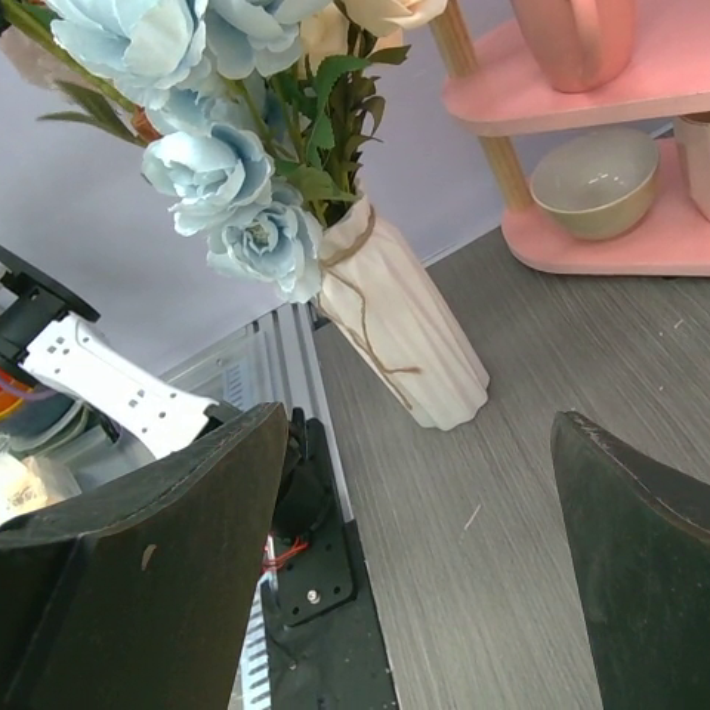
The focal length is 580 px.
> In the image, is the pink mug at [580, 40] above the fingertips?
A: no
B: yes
B
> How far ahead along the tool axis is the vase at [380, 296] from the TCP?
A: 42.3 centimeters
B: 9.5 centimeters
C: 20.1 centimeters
C
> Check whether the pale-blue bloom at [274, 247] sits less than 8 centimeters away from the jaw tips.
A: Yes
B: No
B
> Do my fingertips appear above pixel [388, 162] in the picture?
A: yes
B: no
B
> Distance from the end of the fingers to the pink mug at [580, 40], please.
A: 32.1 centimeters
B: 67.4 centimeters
A
